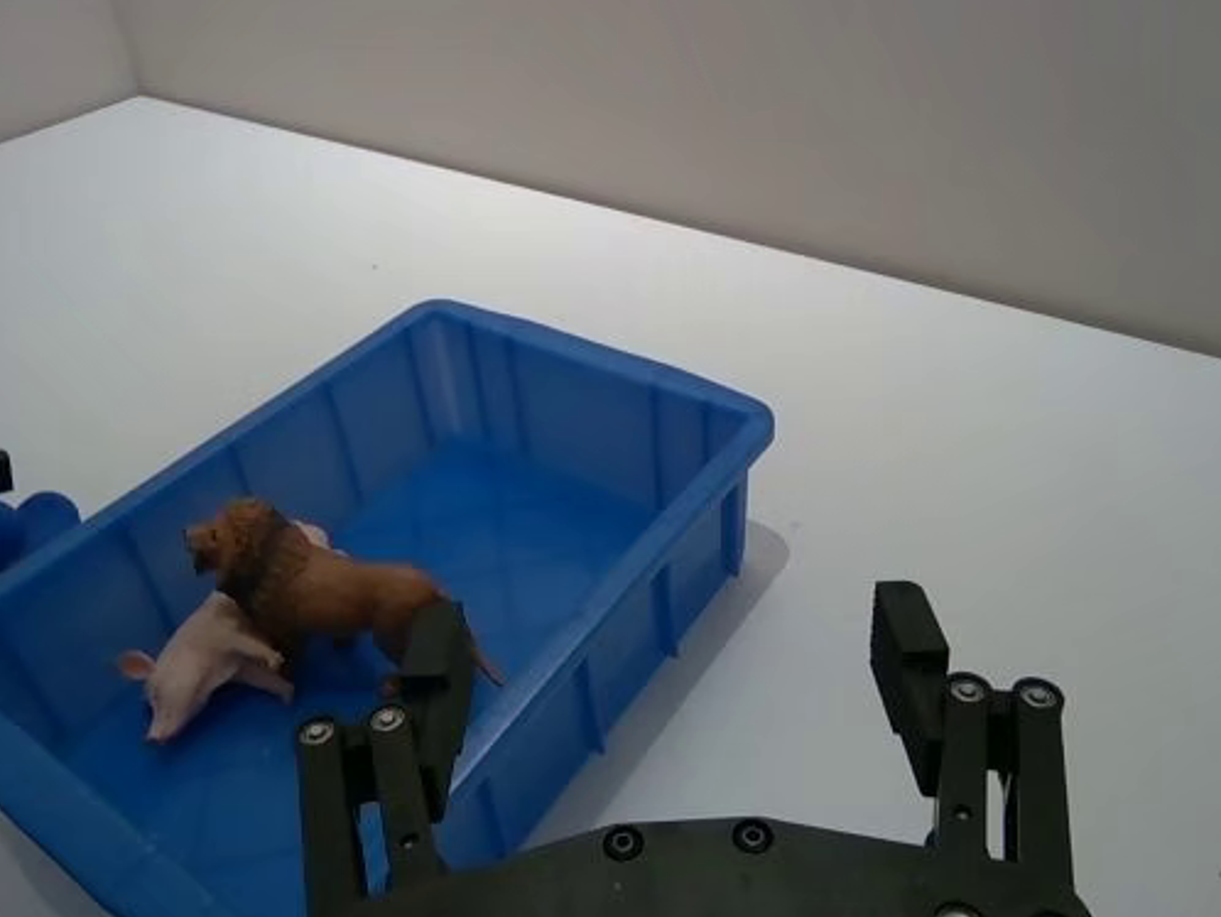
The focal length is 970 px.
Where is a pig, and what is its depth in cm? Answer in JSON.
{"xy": [190, 670], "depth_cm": 32.5}
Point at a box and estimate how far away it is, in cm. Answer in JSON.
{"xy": [597, 373], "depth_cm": 39.1}
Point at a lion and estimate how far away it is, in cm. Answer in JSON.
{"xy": [319, 587], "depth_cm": 32.3}
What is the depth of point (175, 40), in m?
0.827
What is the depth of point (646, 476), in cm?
40.5
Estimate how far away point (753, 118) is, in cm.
57.0
